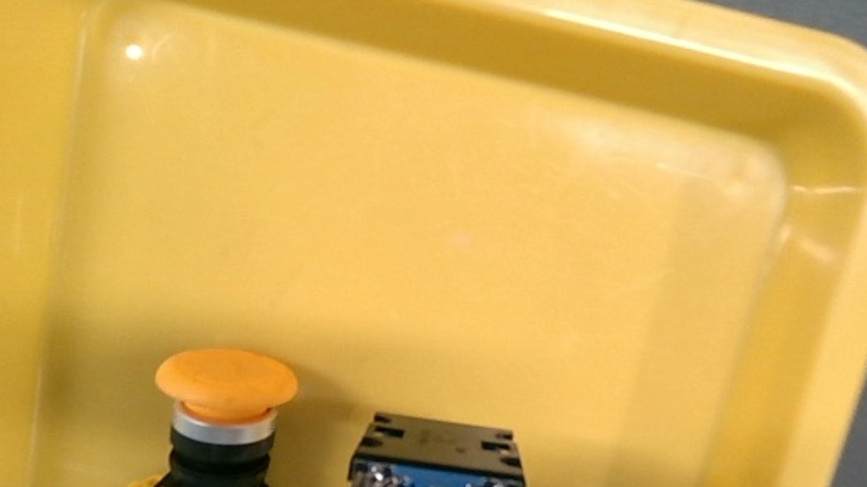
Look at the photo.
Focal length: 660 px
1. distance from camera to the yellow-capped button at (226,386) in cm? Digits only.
18.2
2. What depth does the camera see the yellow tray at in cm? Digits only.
20.2
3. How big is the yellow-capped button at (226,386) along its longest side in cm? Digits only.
3.7
